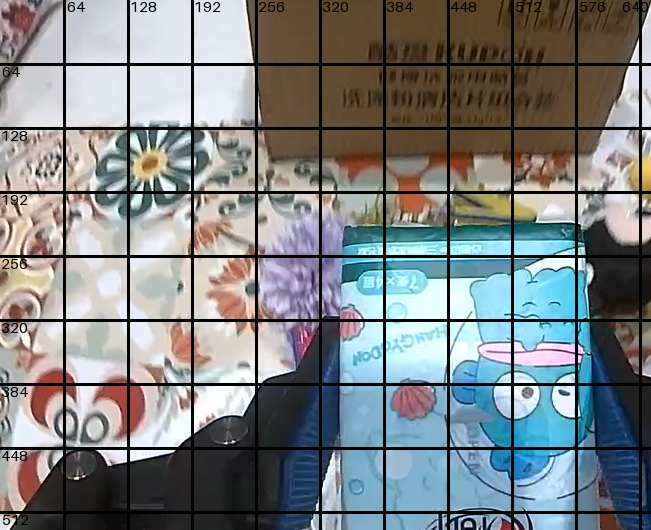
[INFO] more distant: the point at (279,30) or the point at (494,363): point at (279,30)
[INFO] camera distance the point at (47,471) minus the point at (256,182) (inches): -4.0
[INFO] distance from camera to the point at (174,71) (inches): 17.1
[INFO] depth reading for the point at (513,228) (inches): 4.1
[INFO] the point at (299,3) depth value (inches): 10.0
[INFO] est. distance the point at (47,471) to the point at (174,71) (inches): 13.0
